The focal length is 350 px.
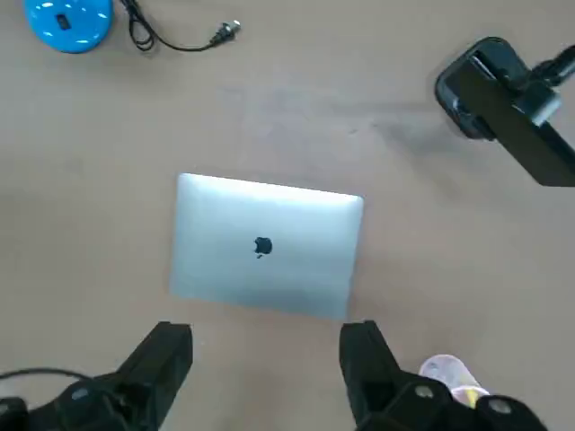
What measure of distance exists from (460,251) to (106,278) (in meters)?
0.61

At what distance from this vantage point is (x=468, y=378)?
21.70 inches

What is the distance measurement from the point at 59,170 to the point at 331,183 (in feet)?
1.52

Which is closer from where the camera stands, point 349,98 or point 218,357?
point 349,98

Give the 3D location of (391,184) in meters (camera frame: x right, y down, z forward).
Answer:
(0.163, -0.056, 0.563)

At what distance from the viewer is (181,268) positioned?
1.949ft

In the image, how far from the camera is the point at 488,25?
522mm

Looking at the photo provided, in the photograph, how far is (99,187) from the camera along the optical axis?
1.935 ft

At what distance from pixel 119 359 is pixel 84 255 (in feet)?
0.66

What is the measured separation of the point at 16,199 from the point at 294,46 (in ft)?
1.78

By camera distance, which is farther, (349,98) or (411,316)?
(411,316)

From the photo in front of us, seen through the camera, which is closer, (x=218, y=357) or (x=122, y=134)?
(x=122, y=134)

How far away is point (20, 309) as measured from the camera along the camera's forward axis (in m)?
0.63

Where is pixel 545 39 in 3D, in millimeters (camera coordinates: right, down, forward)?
(385, -272, 520)

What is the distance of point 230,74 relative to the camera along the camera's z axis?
1.815 ft

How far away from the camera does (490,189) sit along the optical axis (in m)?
0.56

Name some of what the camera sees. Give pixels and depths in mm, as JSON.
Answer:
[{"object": "closed silver laptop", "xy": [265, 247], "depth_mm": 576}]

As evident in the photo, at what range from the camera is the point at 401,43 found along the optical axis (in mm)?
533
